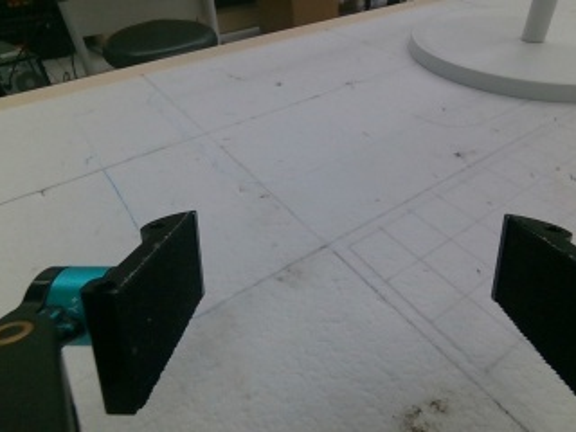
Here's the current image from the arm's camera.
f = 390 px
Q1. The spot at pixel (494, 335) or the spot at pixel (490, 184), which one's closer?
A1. The spot at pixel (494, 335)

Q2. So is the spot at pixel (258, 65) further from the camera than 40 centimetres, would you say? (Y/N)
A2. N

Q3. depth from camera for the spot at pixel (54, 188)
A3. 21.2 centimetres

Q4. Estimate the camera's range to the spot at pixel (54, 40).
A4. 201.4 centimetres

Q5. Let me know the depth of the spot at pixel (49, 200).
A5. 20.4 centimetres

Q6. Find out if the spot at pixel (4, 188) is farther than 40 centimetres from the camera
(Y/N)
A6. N

